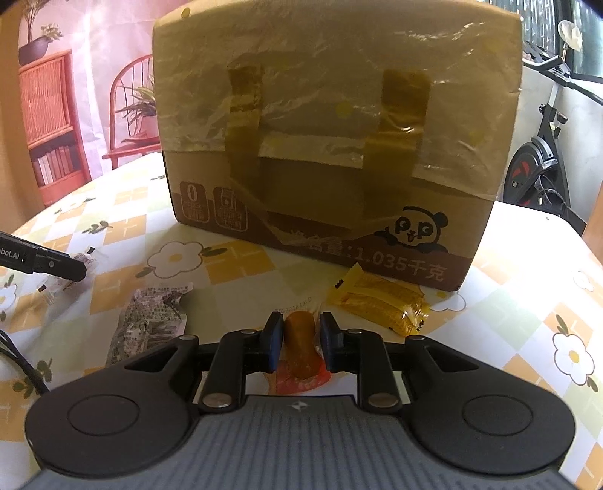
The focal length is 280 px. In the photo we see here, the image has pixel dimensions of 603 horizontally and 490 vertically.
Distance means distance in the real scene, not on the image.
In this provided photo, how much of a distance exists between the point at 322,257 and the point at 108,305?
0.590 ft

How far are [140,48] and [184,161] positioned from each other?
0.877 m

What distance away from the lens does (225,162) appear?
0.213m

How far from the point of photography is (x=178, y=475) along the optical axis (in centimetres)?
3.2

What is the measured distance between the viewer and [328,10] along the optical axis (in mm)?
121

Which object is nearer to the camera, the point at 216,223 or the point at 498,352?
the point at 498,352

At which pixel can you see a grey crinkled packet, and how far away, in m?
(149,324), 0.163 m

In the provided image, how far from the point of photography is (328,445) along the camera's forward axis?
0.043 metres

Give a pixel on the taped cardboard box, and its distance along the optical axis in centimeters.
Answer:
(335, 147), 16.9 centimeters

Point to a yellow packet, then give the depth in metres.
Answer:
[381,303], 0.175 metres

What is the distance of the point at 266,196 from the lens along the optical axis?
0.699ft

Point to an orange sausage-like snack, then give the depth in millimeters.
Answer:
[300, 345], 120 millimeters

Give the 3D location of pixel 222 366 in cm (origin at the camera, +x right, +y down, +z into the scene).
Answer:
(-2.1, 3.3, 7.2)

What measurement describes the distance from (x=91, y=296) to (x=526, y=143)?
1559mm

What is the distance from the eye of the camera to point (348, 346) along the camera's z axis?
3.73 inches

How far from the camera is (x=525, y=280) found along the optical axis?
20.3 centimetres

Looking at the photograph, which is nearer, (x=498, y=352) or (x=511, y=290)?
(x=498, y=352)

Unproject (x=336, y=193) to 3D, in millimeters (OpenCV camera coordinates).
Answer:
(26, -38, 188)

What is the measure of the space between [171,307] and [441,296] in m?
0.199

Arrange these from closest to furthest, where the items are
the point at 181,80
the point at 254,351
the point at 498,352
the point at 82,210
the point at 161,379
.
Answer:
the point at 161,379
the point at 254,351
the point at 498,352
the point at 181,80
the point at 82,210

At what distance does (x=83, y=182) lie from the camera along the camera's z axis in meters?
0.746
